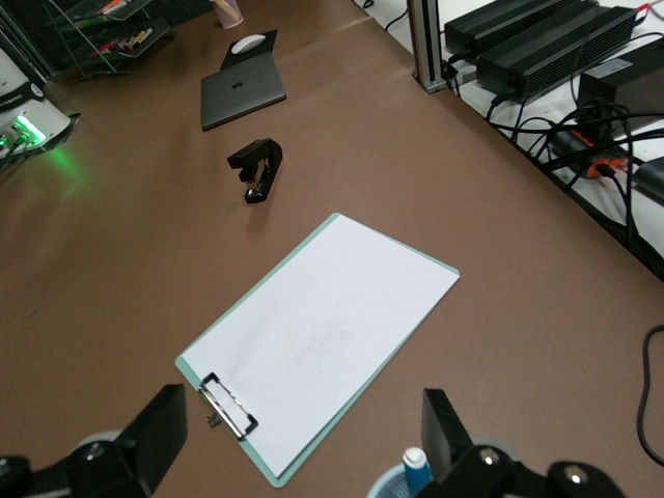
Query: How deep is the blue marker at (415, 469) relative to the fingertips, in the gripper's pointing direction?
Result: 86 millimetres
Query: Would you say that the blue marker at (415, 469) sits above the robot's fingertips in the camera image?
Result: no
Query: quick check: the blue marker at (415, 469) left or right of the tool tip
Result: right
